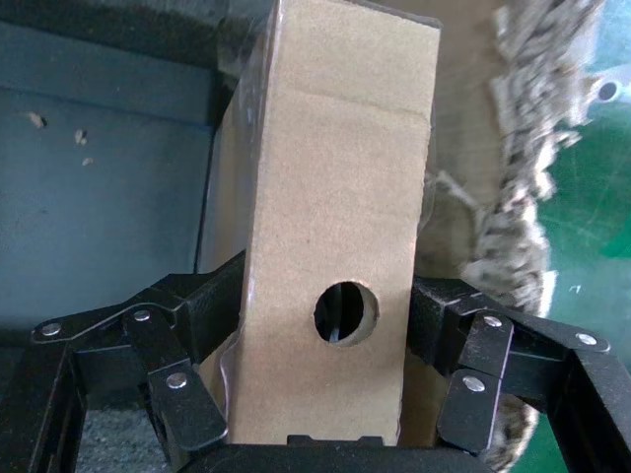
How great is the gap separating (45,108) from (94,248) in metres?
0.107

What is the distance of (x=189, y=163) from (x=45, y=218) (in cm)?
11.5

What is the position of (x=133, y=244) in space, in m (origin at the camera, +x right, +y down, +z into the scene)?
(-0.145, 0.007, 0.333)

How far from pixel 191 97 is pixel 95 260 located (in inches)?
5.78

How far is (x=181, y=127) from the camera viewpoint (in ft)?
1.084

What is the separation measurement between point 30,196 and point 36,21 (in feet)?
0.394

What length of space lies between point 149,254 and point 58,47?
159mm

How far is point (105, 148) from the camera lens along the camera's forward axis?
315 mm

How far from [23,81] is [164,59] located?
95 millimetres

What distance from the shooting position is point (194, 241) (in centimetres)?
35.0

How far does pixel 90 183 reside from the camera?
0.315 meters

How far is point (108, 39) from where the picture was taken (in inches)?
10.84

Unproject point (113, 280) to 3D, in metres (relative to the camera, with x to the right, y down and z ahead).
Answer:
(-0.161, 0.035, 0.333)

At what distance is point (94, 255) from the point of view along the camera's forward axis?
1.064 feet

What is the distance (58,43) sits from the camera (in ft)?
0.914

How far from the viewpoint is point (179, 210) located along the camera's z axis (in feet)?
1.120

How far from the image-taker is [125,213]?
32.7 cm

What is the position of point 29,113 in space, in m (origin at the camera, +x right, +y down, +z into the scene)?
(-0.204, -0.088, 0.292)
